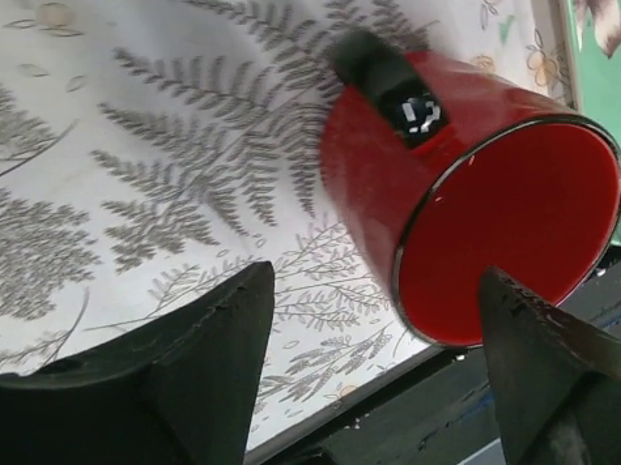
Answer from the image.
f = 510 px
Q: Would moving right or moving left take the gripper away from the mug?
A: left
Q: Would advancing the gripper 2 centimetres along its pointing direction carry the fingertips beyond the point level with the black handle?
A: nope
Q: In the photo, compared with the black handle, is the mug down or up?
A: down
